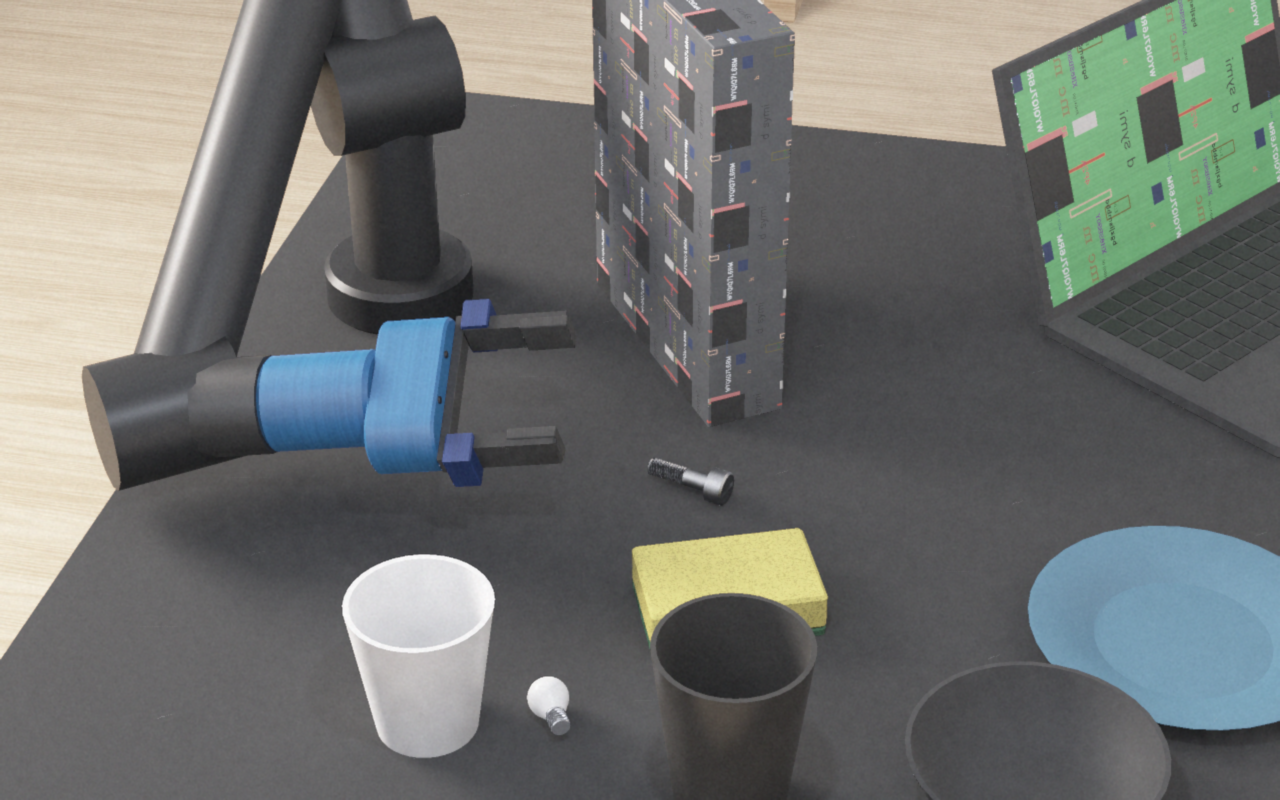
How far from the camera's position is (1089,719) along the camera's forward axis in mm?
1306

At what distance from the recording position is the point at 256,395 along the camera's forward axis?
1.440m

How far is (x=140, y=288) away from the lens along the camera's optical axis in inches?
124.03

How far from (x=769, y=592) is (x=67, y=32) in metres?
2.716

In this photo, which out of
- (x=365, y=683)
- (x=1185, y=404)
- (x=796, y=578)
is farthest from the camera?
(x=1185, y=404)

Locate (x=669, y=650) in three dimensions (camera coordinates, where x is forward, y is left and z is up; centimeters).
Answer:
(124.5, -1.6, -13.5)

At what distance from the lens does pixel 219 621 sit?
141.1 cm

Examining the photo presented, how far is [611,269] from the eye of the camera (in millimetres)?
1686

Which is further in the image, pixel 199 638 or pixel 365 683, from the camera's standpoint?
pixel 199 638

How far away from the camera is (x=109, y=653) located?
4.552 feet

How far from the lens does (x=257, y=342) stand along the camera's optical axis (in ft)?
5.458

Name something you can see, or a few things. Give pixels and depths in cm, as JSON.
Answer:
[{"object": "cup", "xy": [732, 666], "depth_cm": 127.3}, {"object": "box", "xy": [697, 190], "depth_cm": 149.1}]

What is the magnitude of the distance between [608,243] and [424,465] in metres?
0.322

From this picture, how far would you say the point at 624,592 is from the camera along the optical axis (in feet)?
4.697

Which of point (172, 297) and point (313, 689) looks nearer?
point (313, 689)

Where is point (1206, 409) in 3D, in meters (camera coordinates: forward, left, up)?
(1.571, -0.384, -0.006)

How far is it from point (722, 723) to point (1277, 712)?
34.2cm

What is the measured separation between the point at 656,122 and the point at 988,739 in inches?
18.64
